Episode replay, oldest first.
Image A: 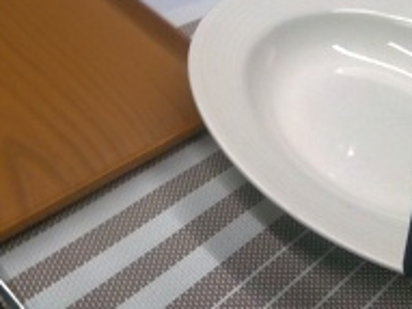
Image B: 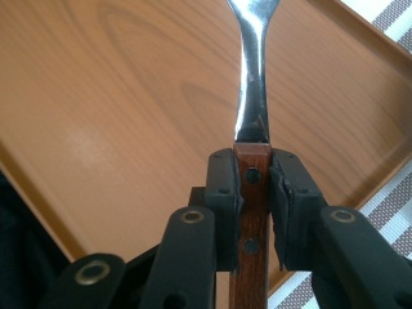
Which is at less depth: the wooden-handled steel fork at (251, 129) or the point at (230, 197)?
The point at (230, 197)
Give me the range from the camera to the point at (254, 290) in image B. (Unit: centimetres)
Approximately 9.8 cm
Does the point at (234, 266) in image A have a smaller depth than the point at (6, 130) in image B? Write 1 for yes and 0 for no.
1
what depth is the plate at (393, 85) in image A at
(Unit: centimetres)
Approximately 28.6 cm
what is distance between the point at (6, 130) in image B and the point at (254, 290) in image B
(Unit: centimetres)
Approximately 25.5 cm
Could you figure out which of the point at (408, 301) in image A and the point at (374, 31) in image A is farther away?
The point at (374, 31) in image A
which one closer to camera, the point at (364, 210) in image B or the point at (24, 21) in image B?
The point at (364, 210) in image B
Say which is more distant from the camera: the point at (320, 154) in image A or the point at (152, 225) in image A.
The point at (320, 154) in image A
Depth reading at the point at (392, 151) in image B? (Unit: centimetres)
Approximately 17.9 cm
